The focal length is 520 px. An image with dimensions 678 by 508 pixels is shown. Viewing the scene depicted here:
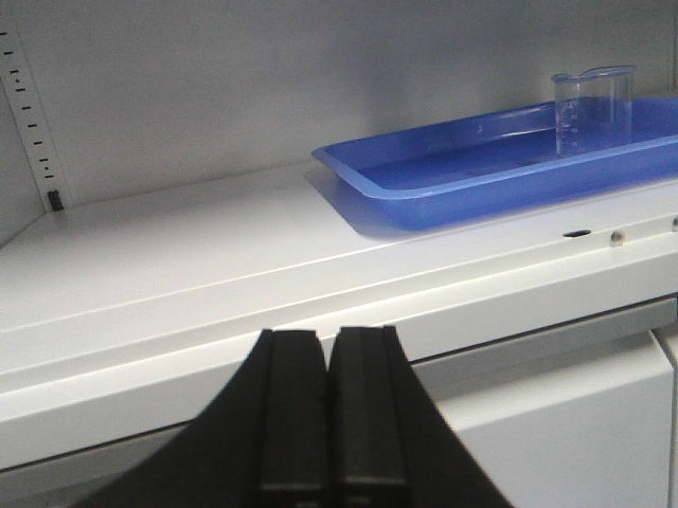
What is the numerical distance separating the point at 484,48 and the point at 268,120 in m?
0.298

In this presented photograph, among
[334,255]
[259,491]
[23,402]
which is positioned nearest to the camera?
[259,491]

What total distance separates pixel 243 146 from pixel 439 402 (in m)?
0.452

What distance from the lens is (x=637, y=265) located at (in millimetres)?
274

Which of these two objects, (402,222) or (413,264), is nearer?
(413,264)

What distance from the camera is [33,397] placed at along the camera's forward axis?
237mm

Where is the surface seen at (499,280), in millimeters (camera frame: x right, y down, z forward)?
(90, 27, 275)

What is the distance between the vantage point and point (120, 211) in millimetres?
565

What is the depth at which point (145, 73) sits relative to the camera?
1.998 ft

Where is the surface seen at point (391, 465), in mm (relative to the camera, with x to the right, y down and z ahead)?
(9, 32, 72)

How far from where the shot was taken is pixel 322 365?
0.098m

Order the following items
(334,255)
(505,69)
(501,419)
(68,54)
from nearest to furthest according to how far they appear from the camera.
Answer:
(501,419) → (334,255) → (68,54) → (505,69)

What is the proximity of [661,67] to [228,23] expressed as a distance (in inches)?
23.89

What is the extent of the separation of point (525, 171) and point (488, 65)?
416 millimetres

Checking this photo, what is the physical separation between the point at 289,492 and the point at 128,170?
24.35 inches

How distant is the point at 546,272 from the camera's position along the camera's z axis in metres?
0.276

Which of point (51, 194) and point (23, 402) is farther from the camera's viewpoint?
point (51, 194)

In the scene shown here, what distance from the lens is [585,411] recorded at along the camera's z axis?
0.291m

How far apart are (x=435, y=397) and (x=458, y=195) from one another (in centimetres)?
12.3

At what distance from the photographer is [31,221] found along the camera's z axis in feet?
1.889

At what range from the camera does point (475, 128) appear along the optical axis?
1.902 ft

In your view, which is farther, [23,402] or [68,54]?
[68,54]

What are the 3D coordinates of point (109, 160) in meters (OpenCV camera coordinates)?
(-0.258, -0.083, 0.625)
